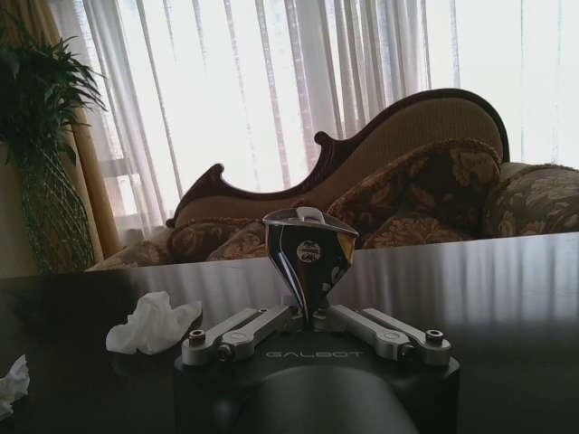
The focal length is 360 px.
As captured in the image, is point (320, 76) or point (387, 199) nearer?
point (387, 199)

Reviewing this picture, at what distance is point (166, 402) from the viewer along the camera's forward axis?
250 millimetres

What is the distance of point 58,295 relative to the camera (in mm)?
514

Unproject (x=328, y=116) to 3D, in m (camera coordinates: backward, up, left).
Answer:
(-2.221, 0.647, -0.270)

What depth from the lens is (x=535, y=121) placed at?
2.026 meters

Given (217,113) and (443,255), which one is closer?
(443,255)

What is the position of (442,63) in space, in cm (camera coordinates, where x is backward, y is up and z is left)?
(-205.5, 91.0, -91.8)

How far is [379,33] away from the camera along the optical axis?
2077 mm

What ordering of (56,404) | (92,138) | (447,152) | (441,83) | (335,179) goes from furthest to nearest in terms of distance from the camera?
(92,138)
(441,83)
(335,179)
(447,152)
(56,404)

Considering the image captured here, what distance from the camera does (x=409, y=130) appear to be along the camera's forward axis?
154.4cm

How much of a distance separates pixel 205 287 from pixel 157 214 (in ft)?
7.645

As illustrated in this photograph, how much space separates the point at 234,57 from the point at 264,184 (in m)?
0.830

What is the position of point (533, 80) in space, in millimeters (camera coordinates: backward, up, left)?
(-1983, 788, -1398)

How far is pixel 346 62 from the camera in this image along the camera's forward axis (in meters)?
2.135

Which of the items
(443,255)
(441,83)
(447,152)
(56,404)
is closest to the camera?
(56,404)

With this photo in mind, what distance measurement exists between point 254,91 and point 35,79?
3.821 ft

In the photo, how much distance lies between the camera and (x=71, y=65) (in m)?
1.808

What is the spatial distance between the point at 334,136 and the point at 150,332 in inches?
81.31

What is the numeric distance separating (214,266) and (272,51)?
2.000m

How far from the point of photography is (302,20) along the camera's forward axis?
6.940 ft

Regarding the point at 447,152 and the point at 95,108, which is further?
the point at 95,108

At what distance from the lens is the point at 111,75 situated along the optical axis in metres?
2.418

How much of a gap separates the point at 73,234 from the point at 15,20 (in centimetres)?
148.7
